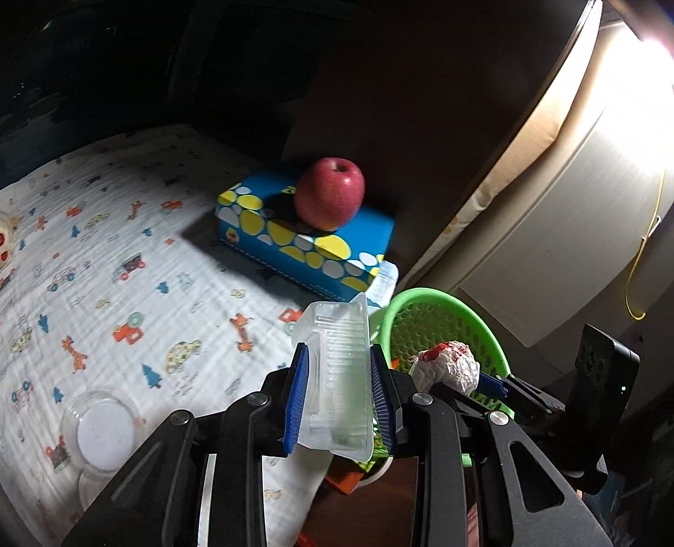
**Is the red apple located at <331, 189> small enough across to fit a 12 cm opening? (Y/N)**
Y

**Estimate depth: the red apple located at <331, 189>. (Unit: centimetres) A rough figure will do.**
26 cm

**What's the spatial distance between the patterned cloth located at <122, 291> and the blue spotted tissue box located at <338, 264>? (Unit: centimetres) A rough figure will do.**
27 cm

